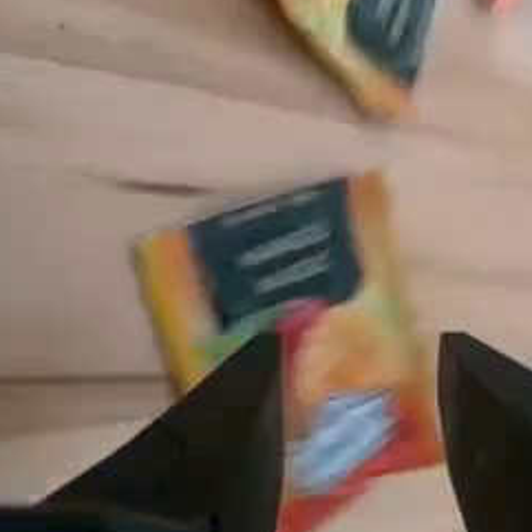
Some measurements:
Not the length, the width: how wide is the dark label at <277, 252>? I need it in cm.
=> 2.2 centimeters.
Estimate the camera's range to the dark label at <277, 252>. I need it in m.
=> 0.161 meters.
